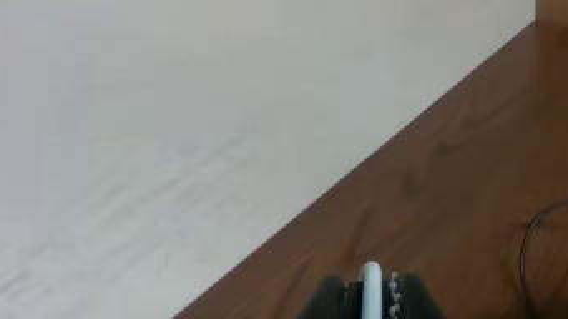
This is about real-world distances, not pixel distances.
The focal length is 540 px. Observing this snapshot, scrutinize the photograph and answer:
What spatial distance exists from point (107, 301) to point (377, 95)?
1.331ft

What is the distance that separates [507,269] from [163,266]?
0.347 meters

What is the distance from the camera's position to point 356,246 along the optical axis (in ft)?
2.030

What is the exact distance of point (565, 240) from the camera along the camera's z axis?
54.8 cm

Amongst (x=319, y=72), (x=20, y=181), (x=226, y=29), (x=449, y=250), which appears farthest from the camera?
(x=319, y=72)

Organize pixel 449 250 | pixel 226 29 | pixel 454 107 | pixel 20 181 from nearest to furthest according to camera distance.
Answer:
pixel 20 181, pixel 226 29, pixel 449 250, pixel 454 107

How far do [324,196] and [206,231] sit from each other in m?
0.174

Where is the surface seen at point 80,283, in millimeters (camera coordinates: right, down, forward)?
(-174, 106, 515)

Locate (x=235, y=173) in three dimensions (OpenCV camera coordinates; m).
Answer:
(-0.049, 0.014, 0.596)

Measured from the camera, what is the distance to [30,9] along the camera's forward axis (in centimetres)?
41.3

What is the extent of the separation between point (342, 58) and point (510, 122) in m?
0.279

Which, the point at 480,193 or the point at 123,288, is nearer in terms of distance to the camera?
the point at 123,288

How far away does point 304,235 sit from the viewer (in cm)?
65.5

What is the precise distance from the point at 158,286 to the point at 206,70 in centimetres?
22.0

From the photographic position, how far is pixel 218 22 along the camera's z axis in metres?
0.520

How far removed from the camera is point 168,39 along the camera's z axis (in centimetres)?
49.2

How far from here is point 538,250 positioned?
54.7cm

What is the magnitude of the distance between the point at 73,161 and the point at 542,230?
0.469 metres

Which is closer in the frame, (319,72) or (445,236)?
(445,236)

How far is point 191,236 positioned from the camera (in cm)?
58.3

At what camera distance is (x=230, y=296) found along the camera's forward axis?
60.6 cm

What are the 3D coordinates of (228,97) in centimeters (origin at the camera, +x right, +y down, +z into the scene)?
(-5.4, -6.4, 55.7)
